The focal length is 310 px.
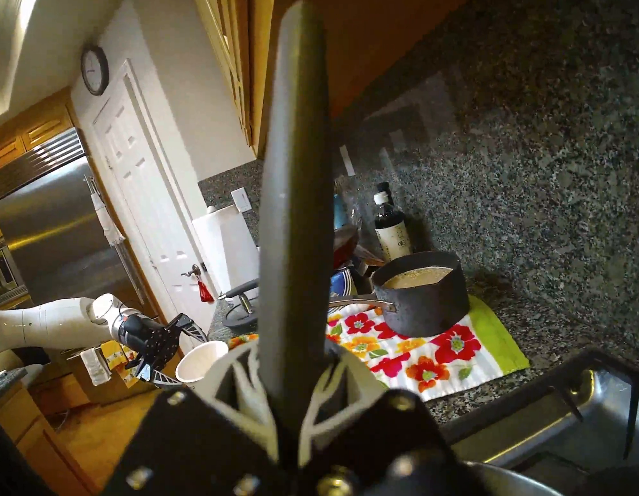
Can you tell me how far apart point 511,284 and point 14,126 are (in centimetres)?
308.0

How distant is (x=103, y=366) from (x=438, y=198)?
2.612 metres

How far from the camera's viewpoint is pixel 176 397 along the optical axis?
0.239ft

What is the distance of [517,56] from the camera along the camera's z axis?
34.8 cm

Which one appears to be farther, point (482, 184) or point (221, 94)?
point (221, 94)

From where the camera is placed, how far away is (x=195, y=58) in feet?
4.494

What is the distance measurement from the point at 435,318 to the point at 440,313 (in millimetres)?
10

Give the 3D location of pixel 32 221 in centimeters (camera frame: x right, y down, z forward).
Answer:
(-214.7, -20.5, 193.8)

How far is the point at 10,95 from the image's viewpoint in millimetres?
1524

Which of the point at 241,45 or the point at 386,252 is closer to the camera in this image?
the point at 241,45

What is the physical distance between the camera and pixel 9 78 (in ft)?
4.650

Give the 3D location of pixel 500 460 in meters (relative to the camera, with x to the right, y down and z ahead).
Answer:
(0.177, 0.202, 0.268)

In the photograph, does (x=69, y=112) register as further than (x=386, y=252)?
Yes

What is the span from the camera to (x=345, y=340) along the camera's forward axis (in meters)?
0.570

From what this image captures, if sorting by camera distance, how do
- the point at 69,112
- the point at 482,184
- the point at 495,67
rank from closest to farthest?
the point at 495,67, the point at 482,184, the point at 69,112

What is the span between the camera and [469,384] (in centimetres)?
37.6

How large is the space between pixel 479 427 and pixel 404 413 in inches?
12.15

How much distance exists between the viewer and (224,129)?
4.767ft

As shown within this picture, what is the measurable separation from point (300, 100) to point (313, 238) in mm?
34

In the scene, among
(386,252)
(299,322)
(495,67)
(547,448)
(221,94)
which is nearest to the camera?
(299,322)

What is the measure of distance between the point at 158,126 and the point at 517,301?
1653mm

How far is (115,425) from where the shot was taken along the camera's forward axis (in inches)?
76.41

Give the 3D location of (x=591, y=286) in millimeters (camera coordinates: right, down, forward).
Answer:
(353, 48, 368)
